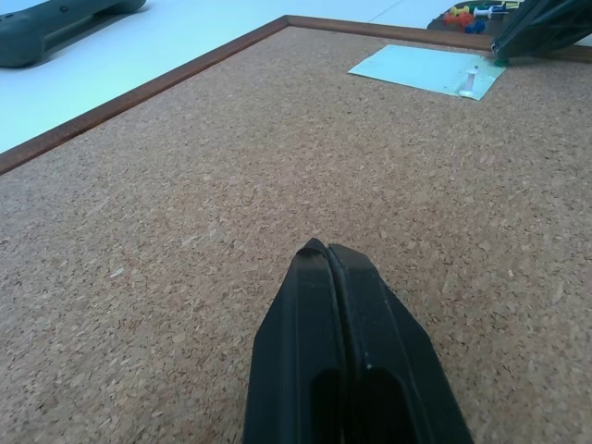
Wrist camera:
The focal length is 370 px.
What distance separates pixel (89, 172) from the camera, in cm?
16.7 cm.
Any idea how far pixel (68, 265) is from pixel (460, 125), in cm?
16.6 cm.
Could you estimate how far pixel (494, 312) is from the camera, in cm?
9.6 cm.
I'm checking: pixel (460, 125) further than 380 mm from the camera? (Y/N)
N.
